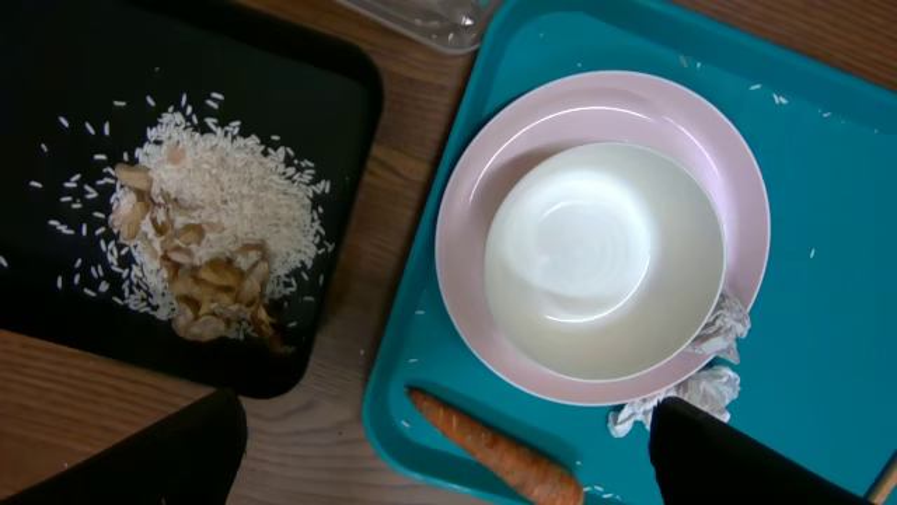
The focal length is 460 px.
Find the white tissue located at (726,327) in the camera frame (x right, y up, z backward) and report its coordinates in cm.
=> (14.7, -3.9, -24.0)
